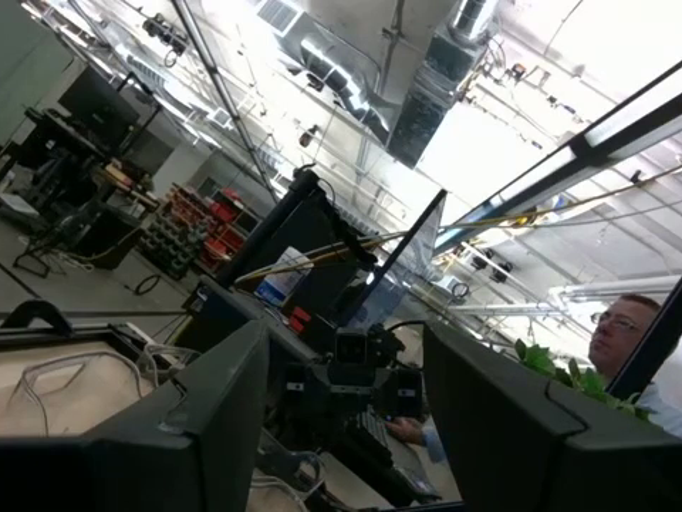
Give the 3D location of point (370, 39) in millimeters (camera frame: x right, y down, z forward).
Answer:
(193, -1482, 3180)

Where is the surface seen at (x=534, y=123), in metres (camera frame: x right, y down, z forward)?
(1.252, -0.863, 3.098)

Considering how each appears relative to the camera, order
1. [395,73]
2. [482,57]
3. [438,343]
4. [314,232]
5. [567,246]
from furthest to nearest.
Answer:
[567,246] > [395,73] > [482,57] > [314,232] > [438,343]

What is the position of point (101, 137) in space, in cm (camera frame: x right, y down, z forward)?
(-186.8, -92.6, 344.2)

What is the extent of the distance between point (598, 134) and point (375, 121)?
1647 mm

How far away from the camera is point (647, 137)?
2356 millimetres

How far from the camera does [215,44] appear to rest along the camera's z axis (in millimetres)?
4257

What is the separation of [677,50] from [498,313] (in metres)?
2.53

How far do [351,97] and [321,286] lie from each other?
257.7 cm

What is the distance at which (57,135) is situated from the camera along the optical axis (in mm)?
3141

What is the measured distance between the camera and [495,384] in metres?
0.07

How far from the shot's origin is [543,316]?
412.9 centimetres

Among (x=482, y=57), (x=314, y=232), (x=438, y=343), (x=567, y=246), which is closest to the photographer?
(x=438, y=343)

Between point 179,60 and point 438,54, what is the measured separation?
2.75 metres

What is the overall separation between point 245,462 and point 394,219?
14.743 ft

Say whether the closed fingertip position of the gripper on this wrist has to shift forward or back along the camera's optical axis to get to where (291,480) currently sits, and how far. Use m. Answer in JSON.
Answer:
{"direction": "forward", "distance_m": 0.484}

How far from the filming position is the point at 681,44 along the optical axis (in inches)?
87.96

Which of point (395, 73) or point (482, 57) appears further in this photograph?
point (395, 73)

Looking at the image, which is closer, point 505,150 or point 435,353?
point 435,353

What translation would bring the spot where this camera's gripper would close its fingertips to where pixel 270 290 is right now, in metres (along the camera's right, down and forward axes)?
(-0.220, 0.087, 1.298)

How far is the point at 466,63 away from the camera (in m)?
2.50

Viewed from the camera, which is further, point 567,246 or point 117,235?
point 567,246

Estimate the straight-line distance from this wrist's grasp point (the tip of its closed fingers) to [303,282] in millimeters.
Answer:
1334

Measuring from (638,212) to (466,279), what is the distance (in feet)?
4.88

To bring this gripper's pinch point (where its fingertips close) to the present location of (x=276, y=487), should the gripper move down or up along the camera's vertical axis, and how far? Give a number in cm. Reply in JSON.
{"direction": "down", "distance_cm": 26.0}

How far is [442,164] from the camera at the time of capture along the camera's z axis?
13.237 feet

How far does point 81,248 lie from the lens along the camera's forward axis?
127.76 inches
